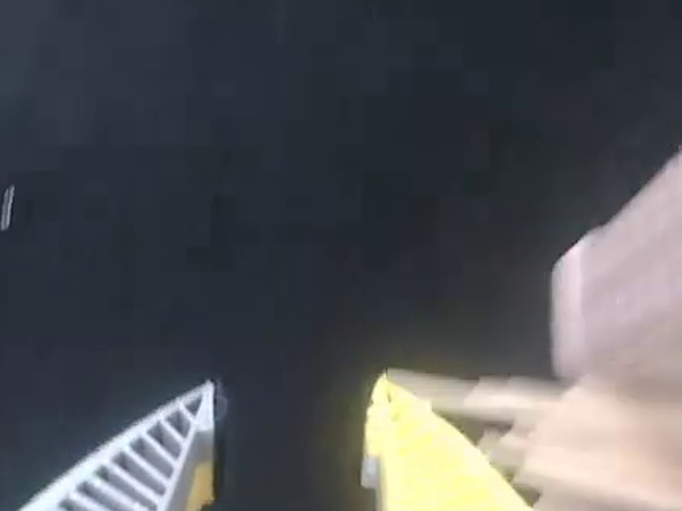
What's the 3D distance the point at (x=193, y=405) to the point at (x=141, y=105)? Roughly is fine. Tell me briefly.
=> approx 234 millimetres
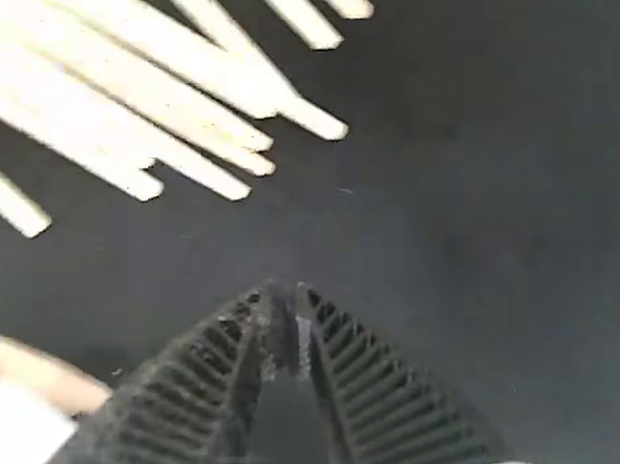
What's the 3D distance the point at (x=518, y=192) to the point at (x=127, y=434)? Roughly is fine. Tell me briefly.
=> approx 179 millimetres
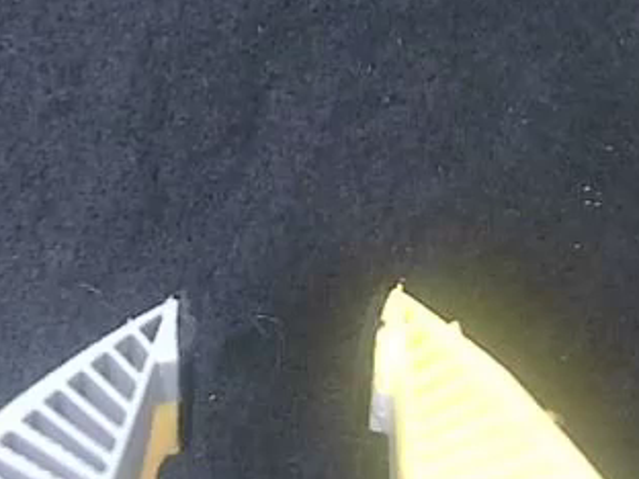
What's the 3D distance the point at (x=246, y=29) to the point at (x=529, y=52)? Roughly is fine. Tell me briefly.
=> approx 46 millimetres
